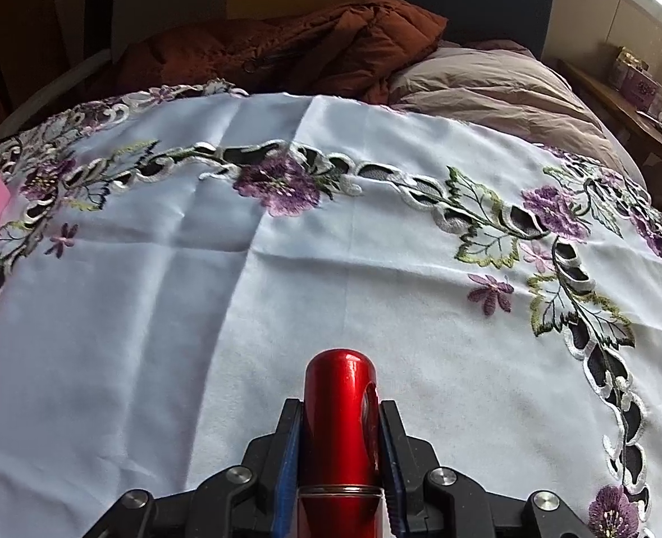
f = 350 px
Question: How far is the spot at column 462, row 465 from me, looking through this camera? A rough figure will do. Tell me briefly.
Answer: Looks like 12 cm.

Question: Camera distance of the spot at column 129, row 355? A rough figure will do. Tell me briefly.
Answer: Around 14 cm.

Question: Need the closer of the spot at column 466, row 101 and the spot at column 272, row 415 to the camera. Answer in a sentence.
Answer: Pretty sure it's the spot at column 272, row 415.

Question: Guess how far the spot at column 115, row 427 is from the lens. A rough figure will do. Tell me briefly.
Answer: 12 cm from the camera.

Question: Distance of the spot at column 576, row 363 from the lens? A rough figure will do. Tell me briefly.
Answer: Looks like 15 cm.

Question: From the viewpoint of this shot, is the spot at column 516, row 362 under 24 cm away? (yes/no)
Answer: yes

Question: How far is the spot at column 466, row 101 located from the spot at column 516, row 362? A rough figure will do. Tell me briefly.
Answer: 37 cm or so.

